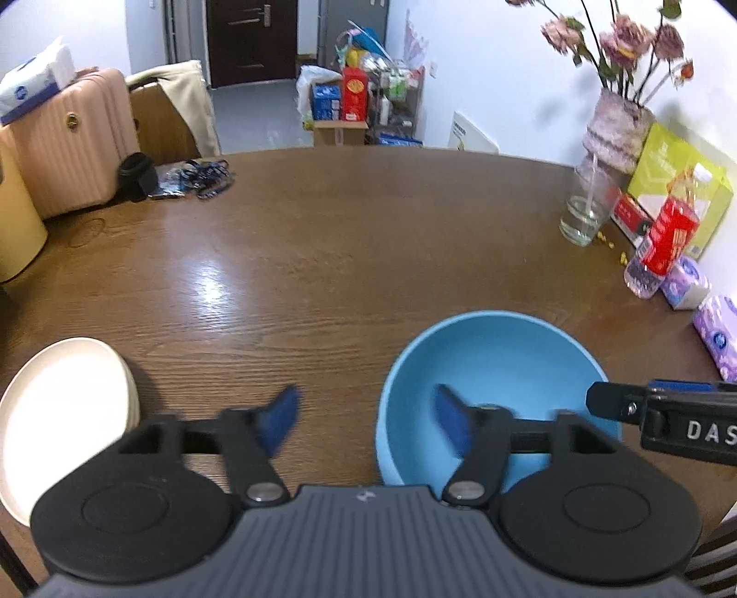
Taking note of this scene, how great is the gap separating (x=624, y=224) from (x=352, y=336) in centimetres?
57.3

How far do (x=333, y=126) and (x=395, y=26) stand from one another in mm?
1250

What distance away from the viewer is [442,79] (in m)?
1.442

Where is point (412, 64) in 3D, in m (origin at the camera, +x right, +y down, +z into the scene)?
(0.280, -1.563, 1.798)

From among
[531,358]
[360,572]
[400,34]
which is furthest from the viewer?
[400,34]

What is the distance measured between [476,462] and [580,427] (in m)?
0.037

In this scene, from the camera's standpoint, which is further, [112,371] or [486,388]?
[112,371]

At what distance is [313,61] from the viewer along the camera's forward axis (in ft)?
11.673

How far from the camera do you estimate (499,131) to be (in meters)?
1.074

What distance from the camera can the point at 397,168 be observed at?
22.47 inches

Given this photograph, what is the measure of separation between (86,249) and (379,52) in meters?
2.298

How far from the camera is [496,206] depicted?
1.698 ft

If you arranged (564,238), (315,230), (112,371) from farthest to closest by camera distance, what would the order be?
(564,238)
(315,230)
(112,371)

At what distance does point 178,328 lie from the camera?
321mm

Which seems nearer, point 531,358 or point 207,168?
point 531,358

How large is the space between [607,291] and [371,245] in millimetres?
346

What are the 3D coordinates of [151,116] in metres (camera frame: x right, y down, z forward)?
(-0.493, -0.435, 0.577)

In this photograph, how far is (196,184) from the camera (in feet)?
1.613

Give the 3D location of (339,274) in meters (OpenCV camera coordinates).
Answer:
(-0.032, -0.037, 0.387)

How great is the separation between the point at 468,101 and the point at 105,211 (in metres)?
1.400

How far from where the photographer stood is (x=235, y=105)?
3096 millimetres

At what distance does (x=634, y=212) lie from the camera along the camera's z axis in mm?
473

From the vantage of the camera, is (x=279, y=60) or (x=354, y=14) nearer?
(x=354, y=14)
